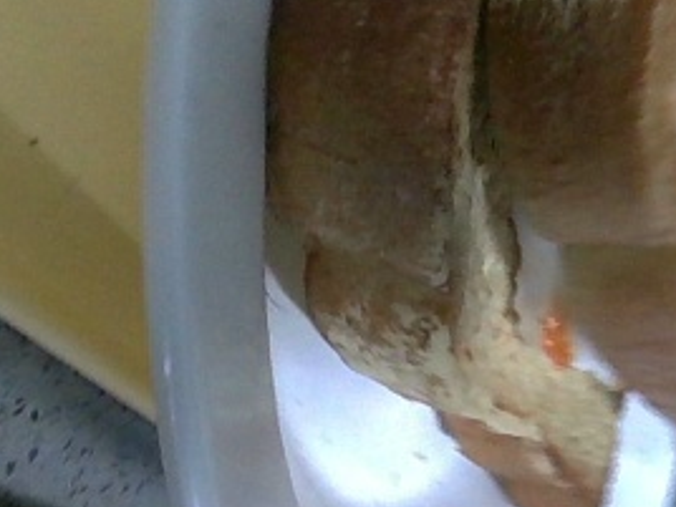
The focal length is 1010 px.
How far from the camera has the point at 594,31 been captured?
82mm

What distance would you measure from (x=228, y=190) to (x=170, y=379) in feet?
0.046

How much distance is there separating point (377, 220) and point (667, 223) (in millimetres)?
26

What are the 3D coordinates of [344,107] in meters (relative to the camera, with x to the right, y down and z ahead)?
(0.001, -0.012, 0.088)

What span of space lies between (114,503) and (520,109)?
99 millimetres

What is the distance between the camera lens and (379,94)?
8.6 centimetres

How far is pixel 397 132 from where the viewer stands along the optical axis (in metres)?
0.087

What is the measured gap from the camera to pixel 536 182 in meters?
0.093

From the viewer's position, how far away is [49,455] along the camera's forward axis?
144mm

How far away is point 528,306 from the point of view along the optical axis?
0.358 feet

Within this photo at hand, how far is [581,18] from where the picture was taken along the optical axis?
8.2 cm

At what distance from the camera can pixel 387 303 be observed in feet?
0.340

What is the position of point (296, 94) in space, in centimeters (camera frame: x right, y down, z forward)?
(-0.3, -1.3, 9.0)

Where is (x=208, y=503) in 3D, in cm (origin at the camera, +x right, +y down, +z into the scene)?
(-1.0, 2.0, 7.8)

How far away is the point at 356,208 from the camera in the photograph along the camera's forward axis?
0.094 metres
